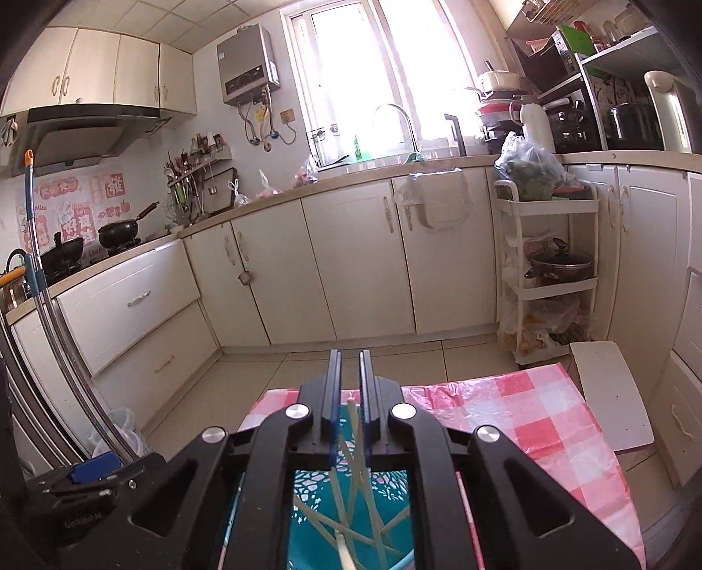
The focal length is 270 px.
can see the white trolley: Y
